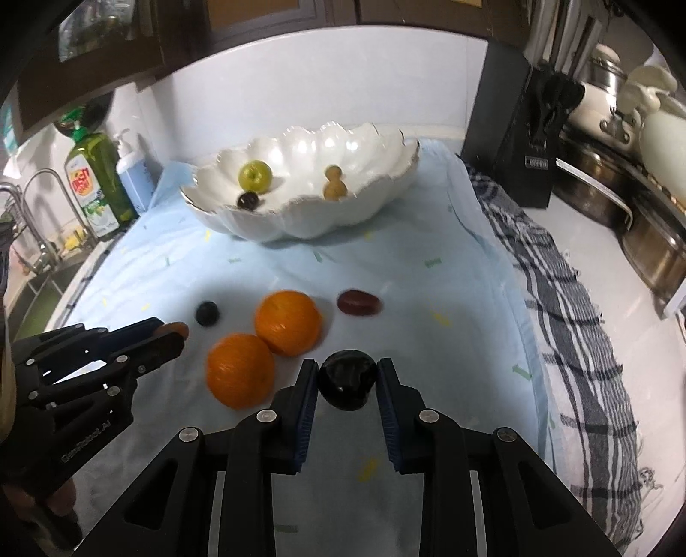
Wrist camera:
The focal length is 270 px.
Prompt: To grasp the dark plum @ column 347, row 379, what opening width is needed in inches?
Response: around 1.0 in

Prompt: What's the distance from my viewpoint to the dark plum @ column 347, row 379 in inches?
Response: around 4.3 in

